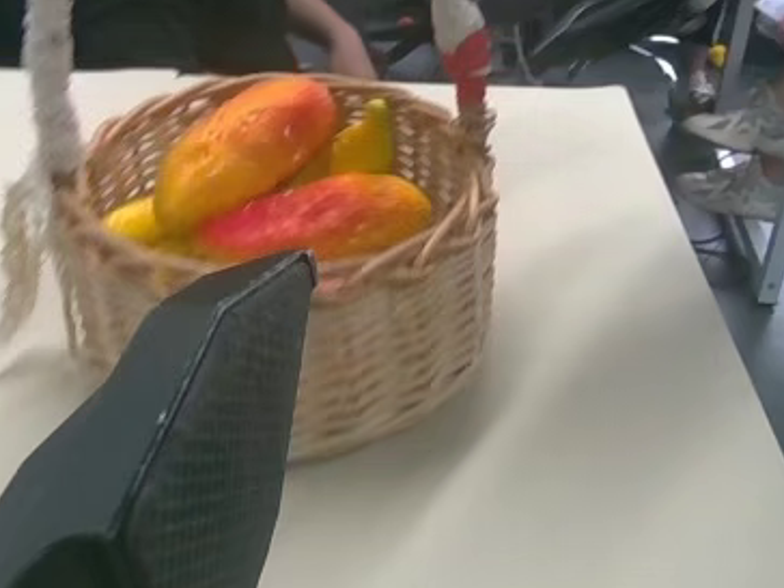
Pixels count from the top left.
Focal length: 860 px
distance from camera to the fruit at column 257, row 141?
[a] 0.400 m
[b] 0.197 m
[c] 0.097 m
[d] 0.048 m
[a] 0.400 m
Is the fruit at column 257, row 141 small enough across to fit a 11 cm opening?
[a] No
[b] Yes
[b] Yes
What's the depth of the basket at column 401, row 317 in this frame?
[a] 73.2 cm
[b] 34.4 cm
[b] 34.4 cm
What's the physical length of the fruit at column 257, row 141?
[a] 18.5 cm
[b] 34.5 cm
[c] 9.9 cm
[c] 9.9 cm
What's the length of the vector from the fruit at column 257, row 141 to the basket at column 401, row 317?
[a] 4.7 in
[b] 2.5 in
[a] 4.7 in
